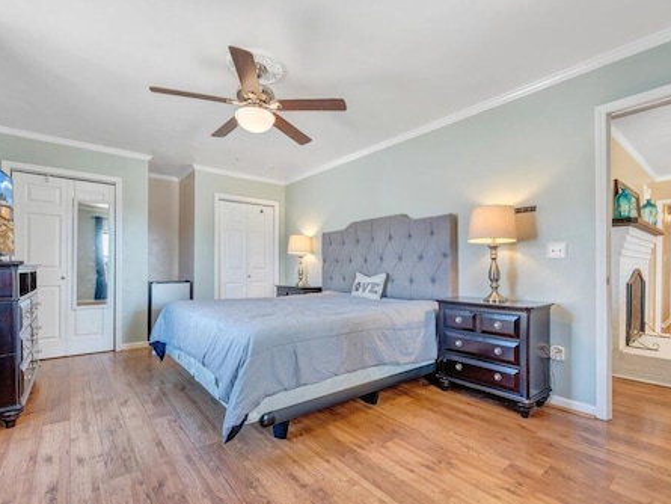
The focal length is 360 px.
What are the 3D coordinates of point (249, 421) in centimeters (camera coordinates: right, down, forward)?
(-47, 94, 193)

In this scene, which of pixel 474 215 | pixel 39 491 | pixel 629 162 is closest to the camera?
pixel 39 491

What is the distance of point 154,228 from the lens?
547 centimetres

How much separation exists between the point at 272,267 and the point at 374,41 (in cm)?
390

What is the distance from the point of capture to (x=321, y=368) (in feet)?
7.15

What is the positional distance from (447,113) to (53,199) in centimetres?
422

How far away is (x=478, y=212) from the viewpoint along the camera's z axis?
9.09 ft

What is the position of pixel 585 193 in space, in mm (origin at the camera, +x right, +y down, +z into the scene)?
(1751, -397, 2553)

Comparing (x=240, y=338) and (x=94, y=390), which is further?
(x=94, y=390)

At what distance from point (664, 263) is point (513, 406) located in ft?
17.4

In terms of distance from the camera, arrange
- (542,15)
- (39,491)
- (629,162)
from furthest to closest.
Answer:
(629,162) → (542,15) → (39,491)

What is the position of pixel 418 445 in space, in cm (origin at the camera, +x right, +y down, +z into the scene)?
(48, 112, 202)

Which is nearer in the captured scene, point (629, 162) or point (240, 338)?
point (240, 338)

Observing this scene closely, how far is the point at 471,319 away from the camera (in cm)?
273

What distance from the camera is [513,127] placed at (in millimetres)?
2983

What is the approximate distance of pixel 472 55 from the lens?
8.09ft

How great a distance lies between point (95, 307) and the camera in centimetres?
421

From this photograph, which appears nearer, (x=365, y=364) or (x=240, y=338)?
(x=240, y=338)

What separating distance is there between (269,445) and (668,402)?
2945 millimetres

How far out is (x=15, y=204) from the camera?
3.77 meters

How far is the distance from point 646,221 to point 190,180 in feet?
18.2

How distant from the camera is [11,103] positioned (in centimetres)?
318

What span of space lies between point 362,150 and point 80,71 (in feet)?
9.05
